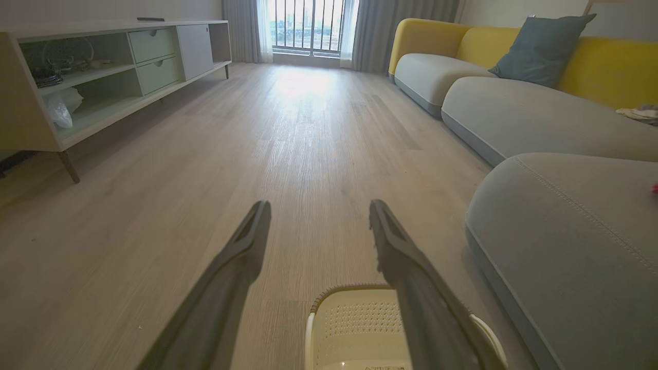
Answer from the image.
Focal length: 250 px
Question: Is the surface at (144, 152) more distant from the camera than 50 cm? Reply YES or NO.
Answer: YES

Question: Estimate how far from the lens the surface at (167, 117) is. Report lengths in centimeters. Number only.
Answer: 149.8

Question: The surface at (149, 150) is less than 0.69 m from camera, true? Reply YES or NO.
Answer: NO

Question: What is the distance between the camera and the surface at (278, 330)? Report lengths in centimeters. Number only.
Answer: 54.0

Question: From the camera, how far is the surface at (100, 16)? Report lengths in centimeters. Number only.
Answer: 122.8

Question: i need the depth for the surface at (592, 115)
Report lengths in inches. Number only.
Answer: 35.7

